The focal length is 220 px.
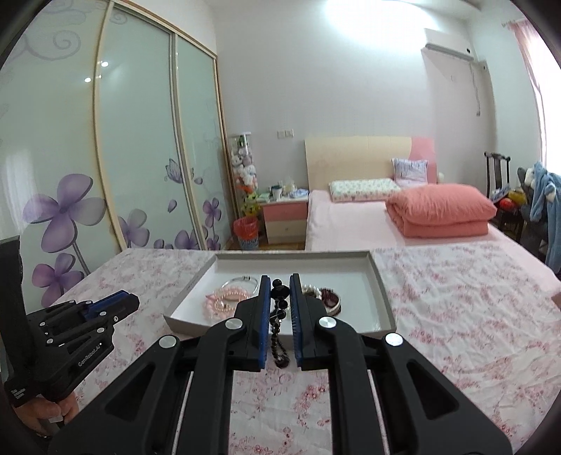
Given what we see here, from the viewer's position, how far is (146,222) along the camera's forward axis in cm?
116.4

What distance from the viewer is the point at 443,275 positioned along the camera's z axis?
0.318 m

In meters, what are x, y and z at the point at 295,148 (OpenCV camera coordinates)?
(0.158, -0.843, 2.199)

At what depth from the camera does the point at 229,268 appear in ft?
1.468

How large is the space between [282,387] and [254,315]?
18.0 centimetres

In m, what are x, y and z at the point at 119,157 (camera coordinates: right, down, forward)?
(-0.903, -0.394, 0.924)

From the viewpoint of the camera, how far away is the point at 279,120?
83.27 inches

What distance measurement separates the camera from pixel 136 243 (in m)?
1.073

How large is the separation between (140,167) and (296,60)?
1.914m

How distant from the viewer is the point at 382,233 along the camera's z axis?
1.196 m

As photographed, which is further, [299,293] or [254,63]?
[254,63]

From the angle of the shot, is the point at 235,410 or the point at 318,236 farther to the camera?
the point at 318,236

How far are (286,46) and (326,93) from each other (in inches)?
29.21

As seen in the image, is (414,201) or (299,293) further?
(414,201)

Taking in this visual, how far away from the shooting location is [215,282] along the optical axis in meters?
0.408

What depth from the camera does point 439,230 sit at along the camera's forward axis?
0.992m

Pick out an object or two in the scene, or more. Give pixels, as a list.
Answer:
- black bead strand [279,336]

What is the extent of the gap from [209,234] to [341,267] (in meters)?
1.688
